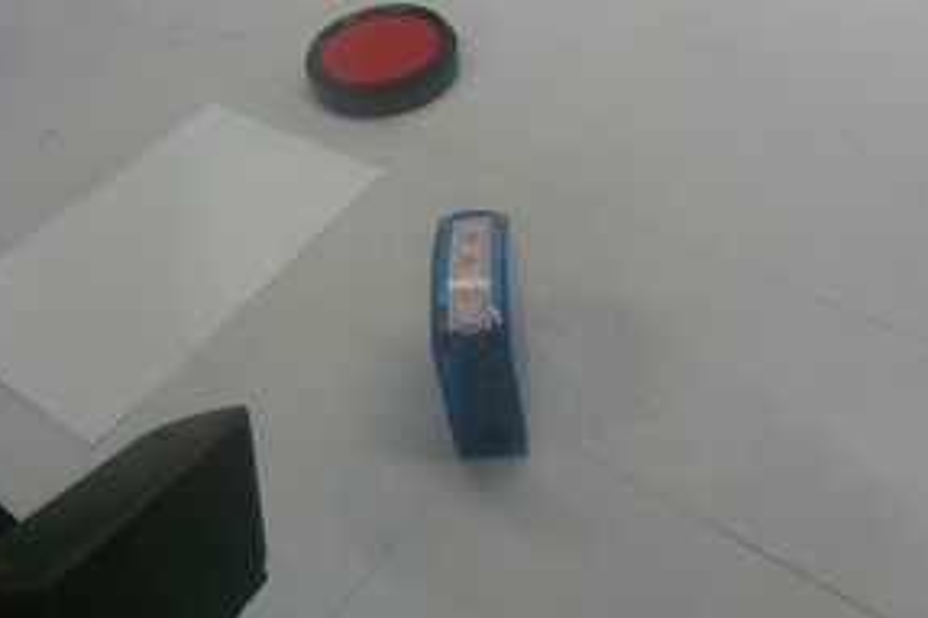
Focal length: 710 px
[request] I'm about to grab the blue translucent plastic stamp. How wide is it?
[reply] 0.019 meters.
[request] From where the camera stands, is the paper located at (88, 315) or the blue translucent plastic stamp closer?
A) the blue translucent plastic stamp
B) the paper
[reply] A)
